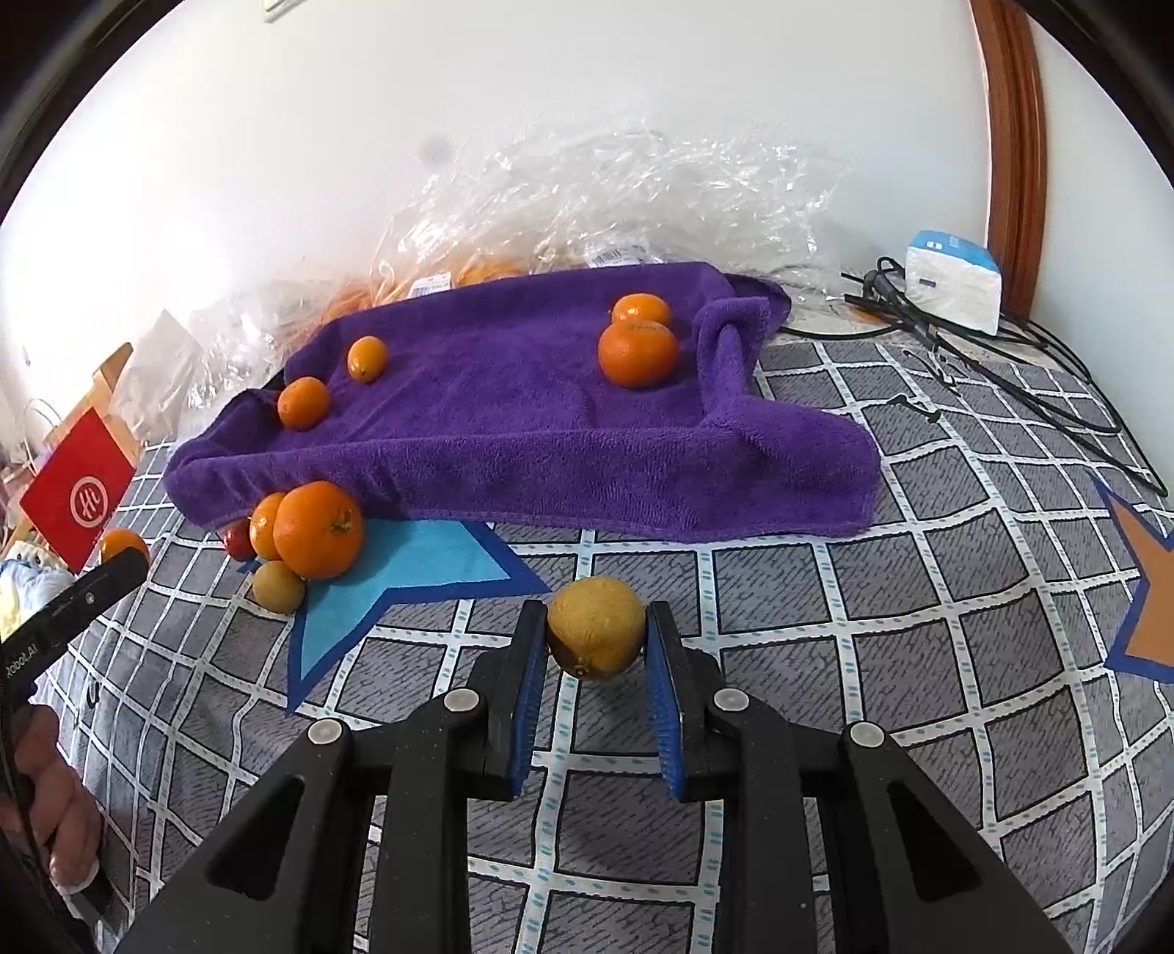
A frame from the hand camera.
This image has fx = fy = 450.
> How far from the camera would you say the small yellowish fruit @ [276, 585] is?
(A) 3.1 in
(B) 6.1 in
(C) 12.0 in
B
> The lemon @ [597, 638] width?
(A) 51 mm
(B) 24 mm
B
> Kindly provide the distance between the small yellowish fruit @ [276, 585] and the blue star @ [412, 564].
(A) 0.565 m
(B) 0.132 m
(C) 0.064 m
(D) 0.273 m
C
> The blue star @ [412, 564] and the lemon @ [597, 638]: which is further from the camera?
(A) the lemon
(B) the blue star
B
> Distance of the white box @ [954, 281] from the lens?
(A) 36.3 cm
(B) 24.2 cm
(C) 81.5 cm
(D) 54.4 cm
B
